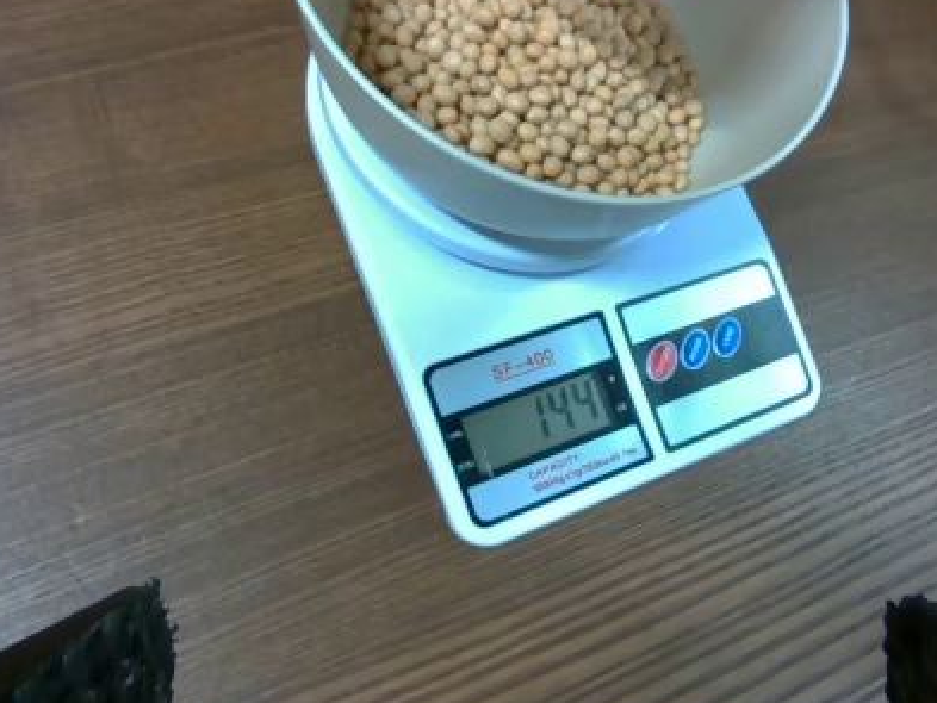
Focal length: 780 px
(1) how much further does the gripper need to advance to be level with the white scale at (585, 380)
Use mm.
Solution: 167mm
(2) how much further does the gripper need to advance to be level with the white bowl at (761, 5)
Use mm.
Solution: 217mm
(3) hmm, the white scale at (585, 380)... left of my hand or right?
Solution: right
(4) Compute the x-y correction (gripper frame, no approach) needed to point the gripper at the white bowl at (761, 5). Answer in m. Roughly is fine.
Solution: 0.07m right, then 0.07m up
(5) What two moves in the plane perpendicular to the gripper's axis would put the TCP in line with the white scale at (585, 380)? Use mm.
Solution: 13mm right, then 51mm down
